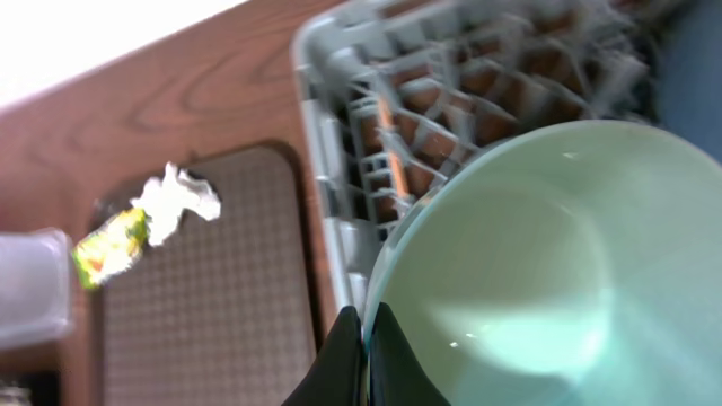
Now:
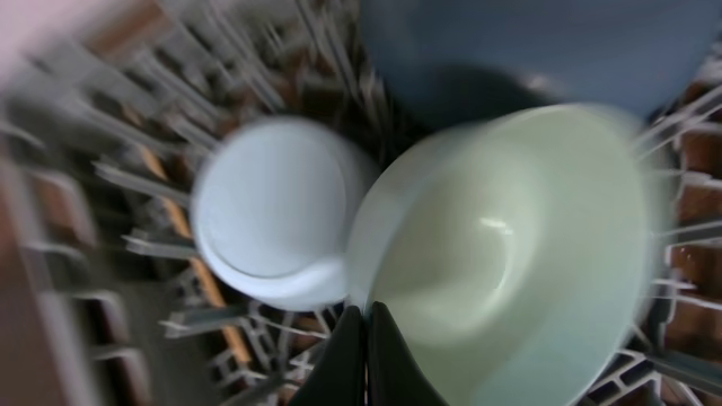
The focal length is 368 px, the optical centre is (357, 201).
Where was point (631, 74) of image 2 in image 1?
out of view
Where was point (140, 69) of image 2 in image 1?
[402, 34]
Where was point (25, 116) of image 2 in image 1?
[314, 59]
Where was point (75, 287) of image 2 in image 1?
[337, 215]
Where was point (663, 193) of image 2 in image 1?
out of view
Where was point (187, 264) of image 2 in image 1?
[391, 213]
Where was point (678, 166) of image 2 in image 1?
out of view
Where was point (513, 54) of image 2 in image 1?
out of view
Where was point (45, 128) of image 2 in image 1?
[321, 70]
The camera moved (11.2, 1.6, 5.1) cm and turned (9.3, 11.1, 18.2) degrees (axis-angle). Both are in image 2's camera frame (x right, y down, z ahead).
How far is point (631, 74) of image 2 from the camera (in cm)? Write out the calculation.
In image 1: out of view, so can't triangulate
Depth by eye ≈ 16.7 cm
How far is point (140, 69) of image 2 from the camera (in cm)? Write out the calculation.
In image 1: (402, 34)
Lens distortion: small
Without the rotation = (402, 34) rotated by (-9.3, -11.1, -18.2) degrees = (288, 106)
Shift in x = 288 - 140 = 148 px
Pixels from centre = 288 - 357 = -69 px
Depth = (focal length × move right - pixels from centre × move ahead) / shift = (368 × 11.2 - (-69) × 5.1) / 148 = (4121.6 - (-351.9)) / 148 = 4473.5 / 148 = 30.2 cm
